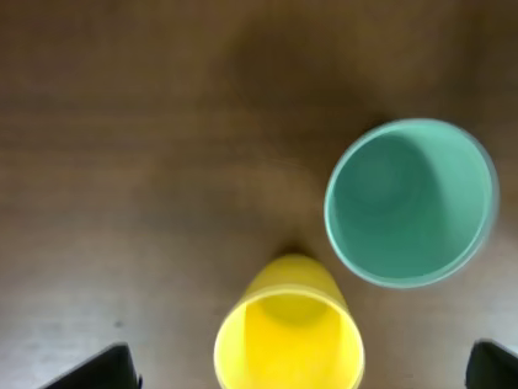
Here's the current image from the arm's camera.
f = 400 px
Of the yellow cup at (289, 356) and the teal cup at (412, 188), how many sit further right in the photo than the teal cup at (412, 188): none or one? None
Would moving the gripper leftward in the image take it from the teal cup at (412, 188) toward the yellow cup at (289, 356)? Yes
